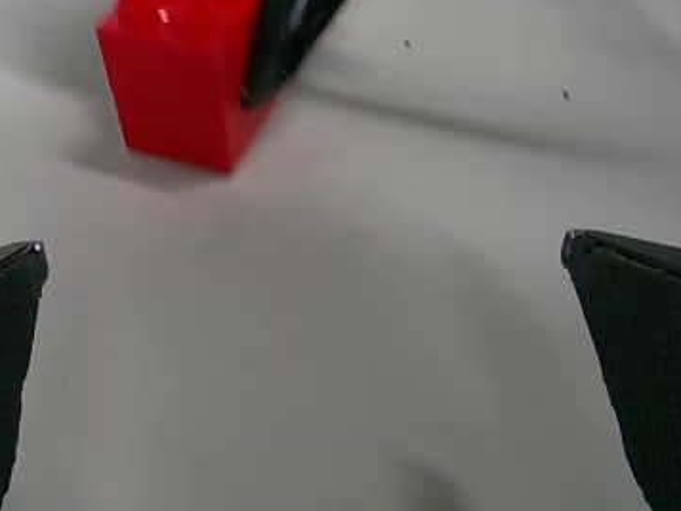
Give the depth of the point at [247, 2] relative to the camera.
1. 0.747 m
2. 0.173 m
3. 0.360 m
2. 0.173 m
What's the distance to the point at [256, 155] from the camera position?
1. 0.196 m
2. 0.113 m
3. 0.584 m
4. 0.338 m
1. 0.196 m
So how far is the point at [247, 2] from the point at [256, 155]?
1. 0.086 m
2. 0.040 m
2. 0.040 m
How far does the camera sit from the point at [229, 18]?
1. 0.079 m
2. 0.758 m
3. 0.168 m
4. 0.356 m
3. 0.168 m
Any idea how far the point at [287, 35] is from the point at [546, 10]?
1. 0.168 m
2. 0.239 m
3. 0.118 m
3. 0.118 m
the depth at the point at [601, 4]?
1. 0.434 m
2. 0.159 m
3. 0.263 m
3. 0.263 m
